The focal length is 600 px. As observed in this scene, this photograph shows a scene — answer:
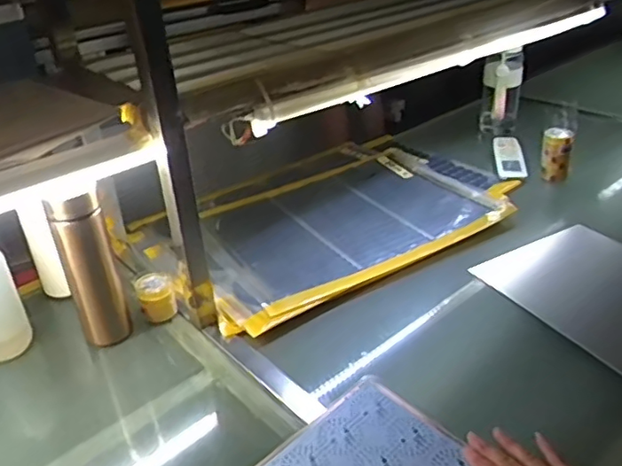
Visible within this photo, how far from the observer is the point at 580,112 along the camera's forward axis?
4.732ft

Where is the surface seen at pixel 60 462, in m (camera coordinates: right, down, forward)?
(-0.277, 0.255, 0.666)

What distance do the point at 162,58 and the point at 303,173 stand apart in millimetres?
716

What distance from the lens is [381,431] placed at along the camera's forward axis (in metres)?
0.667

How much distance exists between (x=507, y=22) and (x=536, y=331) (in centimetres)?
51.6

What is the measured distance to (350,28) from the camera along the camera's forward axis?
3.776 feet

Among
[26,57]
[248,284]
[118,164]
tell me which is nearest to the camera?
[118,164]

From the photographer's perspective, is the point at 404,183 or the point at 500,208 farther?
the point at 404,183

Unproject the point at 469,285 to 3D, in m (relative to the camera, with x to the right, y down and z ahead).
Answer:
(0.240, 0.080, 0.910)

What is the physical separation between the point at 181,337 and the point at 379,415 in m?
0.305

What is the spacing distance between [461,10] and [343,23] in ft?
0.841

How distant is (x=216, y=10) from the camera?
7.107ft

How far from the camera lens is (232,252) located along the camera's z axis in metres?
1.003

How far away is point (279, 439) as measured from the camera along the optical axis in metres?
0.675

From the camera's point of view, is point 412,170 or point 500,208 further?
point 412,170

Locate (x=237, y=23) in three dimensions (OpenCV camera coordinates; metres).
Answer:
(-0.269, -0.766, 2.199)

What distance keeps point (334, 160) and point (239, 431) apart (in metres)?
0.767

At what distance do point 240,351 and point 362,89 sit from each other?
41.0cm

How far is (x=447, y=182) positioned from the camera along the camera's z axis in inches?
46.14

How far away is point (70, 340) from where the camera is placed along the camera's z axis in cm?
94.6

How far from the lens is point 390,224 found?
1.039 meters

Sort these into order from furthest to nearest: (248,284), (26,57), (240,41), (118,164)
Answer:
1. (26,57)
2. (240,41)
3. (248,284)
4. (118,164)

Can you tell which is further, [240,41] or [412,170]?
[412,170]
